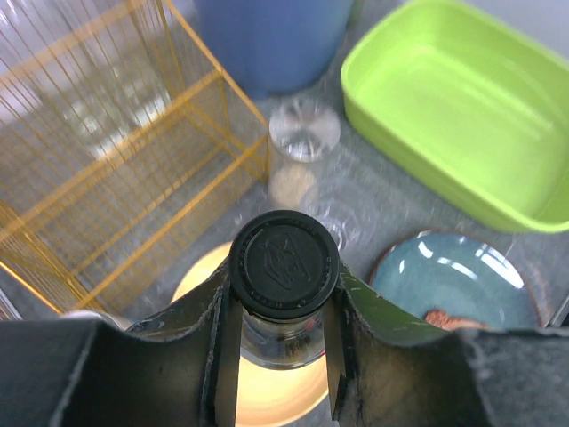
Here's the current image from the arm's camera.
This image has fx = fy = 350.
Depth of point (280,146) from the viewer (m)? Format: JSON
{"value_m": 0.322}
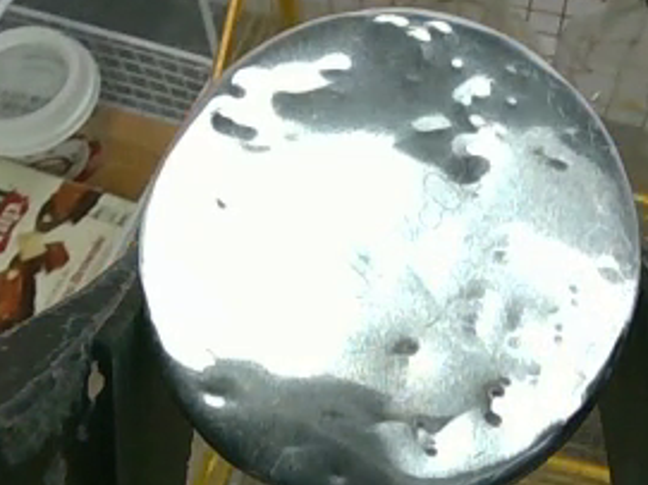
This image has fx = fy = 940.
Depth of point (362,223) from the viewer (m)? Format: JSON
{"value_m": 0.110}
